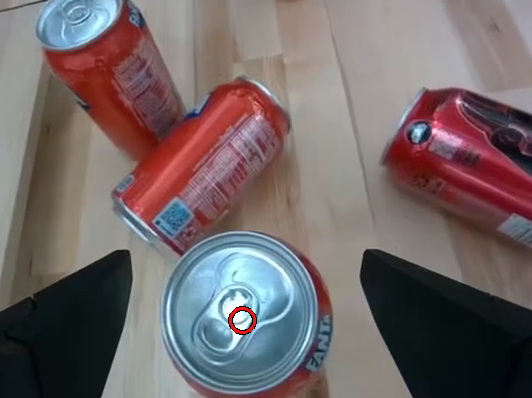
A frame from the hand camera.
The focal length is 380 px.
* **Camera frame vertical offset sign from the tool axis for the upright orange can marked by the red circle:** Down
